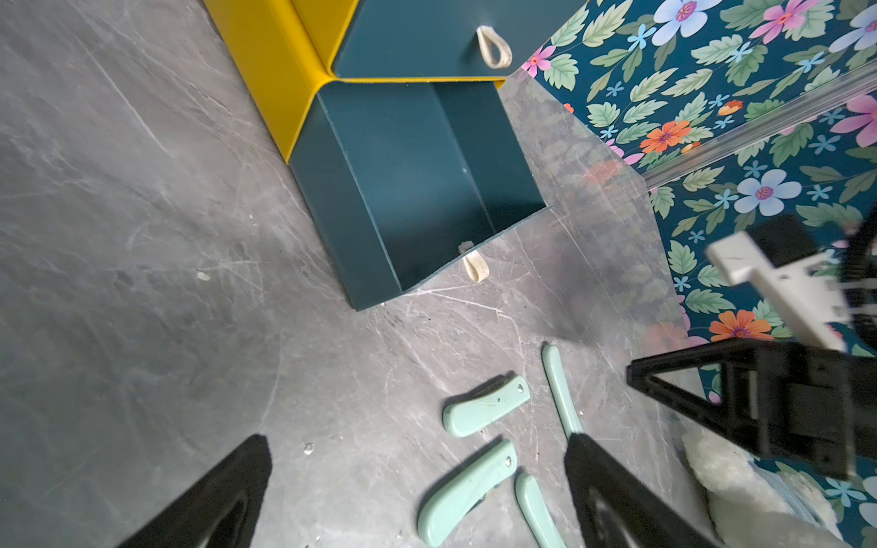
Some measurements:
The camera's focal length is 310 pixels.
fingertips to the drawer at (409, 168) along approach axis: 8.5in
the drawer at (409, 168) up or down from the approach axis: up
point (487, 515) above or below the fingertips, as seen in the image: below
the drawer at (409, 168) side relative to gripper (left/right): left
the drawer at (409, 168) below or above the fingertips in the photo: above
